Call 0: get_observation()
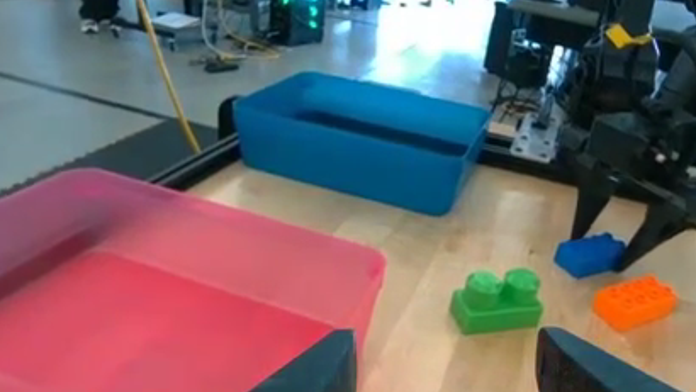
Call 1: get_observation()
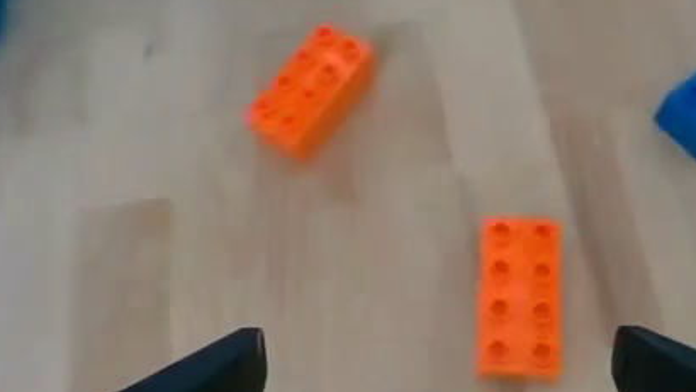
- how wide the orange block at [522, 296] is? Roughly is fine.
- It's about 3 centimetres across.
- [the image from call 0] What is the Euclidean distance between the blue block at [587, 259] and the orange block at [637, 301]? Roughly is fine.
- Roughly 7 centimetres in a straight line.
